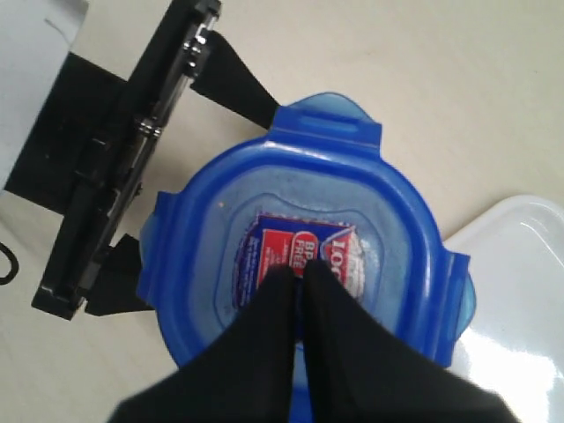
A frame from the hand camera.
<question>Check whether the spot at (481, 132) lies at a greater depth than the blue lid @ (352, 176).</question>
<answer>yes</answer>
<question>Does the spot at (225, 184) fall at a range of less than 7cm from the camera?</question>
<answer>no</answer>
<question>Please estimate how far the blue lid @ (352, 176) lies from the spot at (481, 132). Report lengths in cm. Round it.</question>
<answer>The spot at (481, 132) lies at a distance from the blue lid @ (352, 176) of about 21cm.</answer>
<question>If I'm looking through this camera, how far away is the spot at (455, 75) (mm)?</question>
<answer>Seen from the camera, the spot at (455, 75) lies at a depth of 300mm.</answer>
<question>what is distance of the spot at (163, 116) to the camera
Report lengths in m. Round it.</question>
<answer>Looking through the camera, the spot at (163, 116) is about 0.16m away.</answer>
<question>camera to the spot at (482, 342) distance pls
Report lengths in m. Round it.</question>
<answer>The range from the camera to the spot at (482, 342) is 0.29m.</answer>
